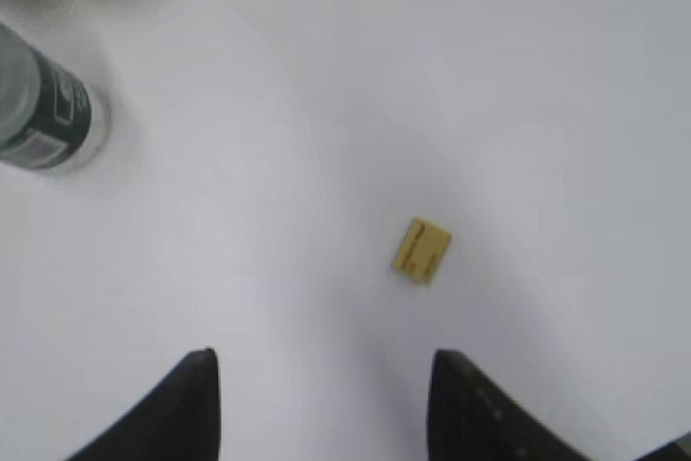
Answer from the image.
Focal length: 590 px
Operator: Determine whether the eraser is within 8.3 centimetres of the end-effector fingertips.
A) Yes B) No
Robot: B
